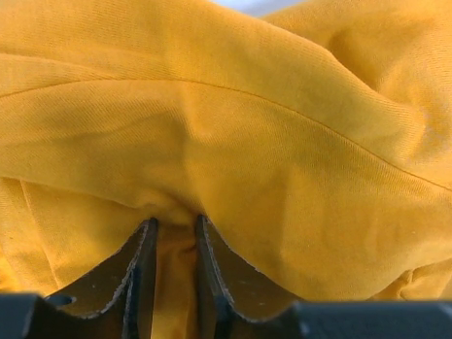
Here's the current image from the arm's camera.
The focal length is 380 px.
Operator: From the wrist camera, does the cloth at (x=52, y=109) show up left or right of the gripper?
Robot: left
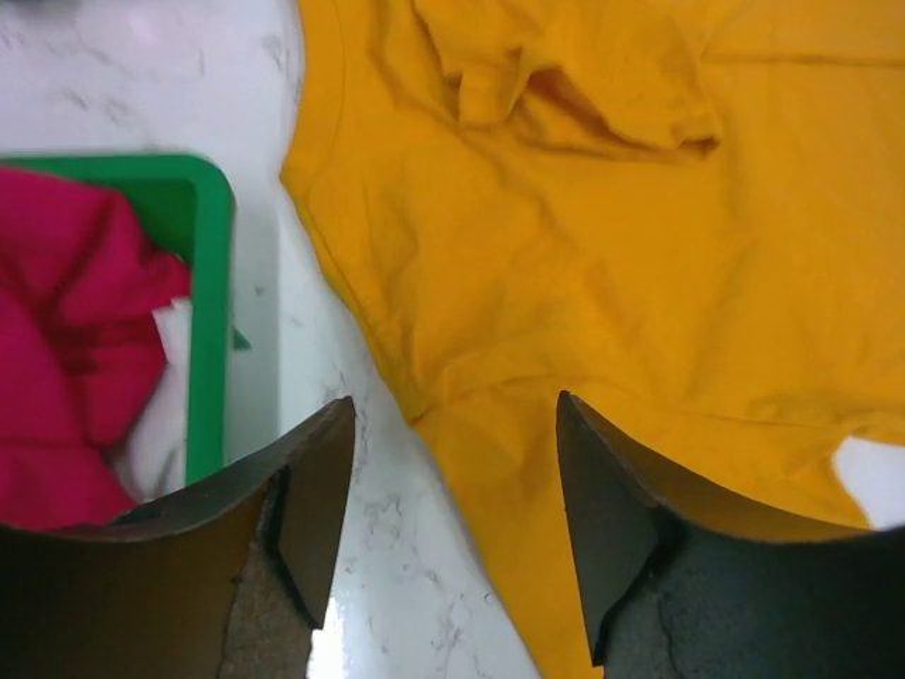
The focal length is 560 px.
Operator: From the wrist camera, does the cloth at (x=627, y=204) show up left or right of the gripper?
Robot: right
